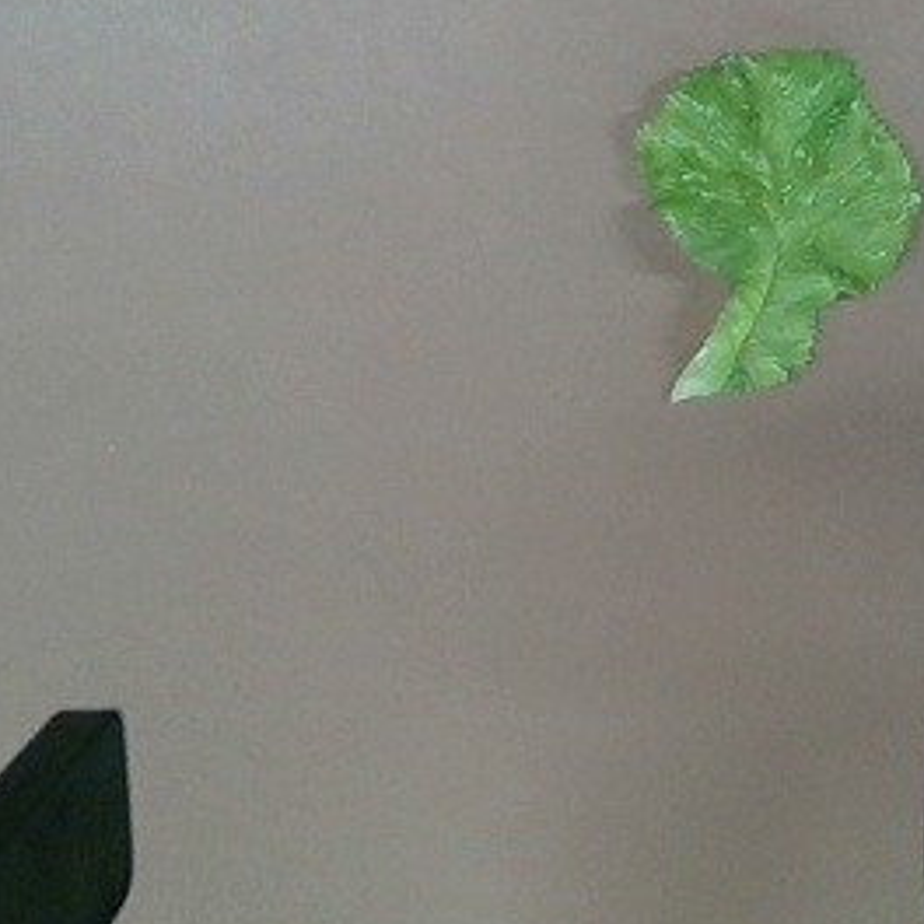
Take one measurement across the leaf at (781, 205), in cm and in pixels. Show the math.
Real size ≈ 14.2 cm
Edges: (758, 53), (806, 361)
Size in pixels = sqrt((806 - 758)^2 + (361 - 53)^2) = 312 px
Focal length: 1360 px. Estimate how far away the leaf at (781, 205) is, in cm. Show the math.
Distance = focal length * real size / size in pixels = 1360 * 14.2 / 312 = 61.9 cm
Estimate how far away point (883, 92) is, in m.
0.619
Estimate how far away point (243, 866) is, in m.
0.670
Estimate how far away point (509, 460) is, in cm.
64.1
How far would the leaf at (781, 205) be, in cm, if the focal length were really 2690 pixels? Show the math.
Distance = focal length * real size / size in pixels = 2690 * 14.2 / 312 = 122.4 cm
